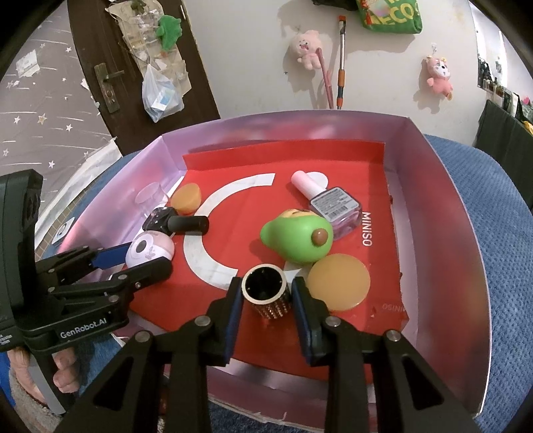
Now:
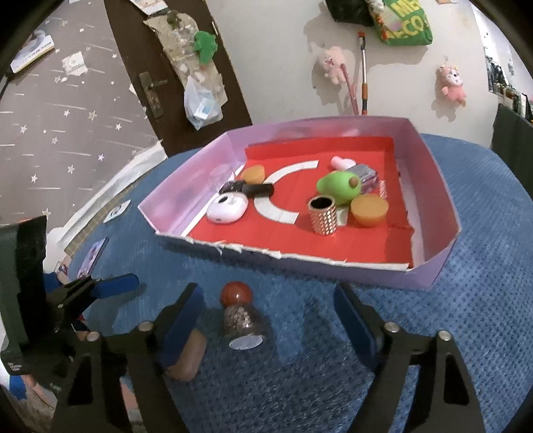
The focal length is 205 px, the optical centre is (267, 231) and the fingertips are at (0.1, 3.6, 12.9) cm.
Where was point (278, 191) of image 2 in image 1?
[215, 226]
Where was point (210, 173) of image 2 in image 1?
[139, 194]
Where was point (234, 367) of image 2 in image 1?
out of view
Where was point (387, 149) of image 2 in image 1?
[373, 159]
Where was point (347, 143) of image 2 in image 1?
[317, 149]
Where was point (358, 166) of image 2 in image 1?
[331, 193]
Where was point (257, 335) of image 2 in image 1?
out of view
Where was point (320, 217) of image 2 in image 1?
[260, 311]
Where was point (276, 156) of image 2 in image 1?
[222, 165]
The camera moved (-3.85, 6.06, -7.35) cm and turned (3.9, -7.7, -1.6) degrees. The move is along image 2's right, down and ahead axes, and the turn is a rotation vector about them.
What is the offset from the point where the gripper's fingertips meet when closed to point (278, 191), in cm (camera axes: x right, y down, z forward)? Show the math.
Same point in image 1: (215, 226)
Lens distortion: small
Without the rotation = (215, 226) rotated by (-3.9, 7.7, 1.6) degrees = (243, 239)
Disparity in y = 239 - 191 = 48 px
Pixels from centre = 239 - 231 = 8 px
Depth = (focal length · move down - pixels from centre · move ahead) / disparity = (205 · 6.06 - 8 · (-7.35)) / 48 = (1242.3 - (-58.8)) / 48 = 1301.1 / 48 = 27.1 cm
Right of the camera ≈ 1.6 cm
Down from the camera ≈ -5.5 cm
From the fingertips = (right, down, depth) - fingertips = (1.6, -5.5, 27.1) - (0.1, 3.6, 12.9) = (1.5, -9.1, 14.2) cm
Is that point where the fingertips would close? no
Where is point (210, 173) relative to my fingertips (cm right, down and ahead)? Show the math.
Same point in image 1: (139, 194)
Lens distortion: too large to triangulate
Estimated depth ≈ 32.5 cm
Right of the camera ≈ -9.6 cm
Down from the camera ≈ -9.7 cm
From the fingertips = (right, down, depth) - fingertips = (-9.6, -9.7, 32.5) - (0.1, 3.6, 12.9) = (-9.7, -13.3, 19.6) cm
Is that point where the fingertips would close? no
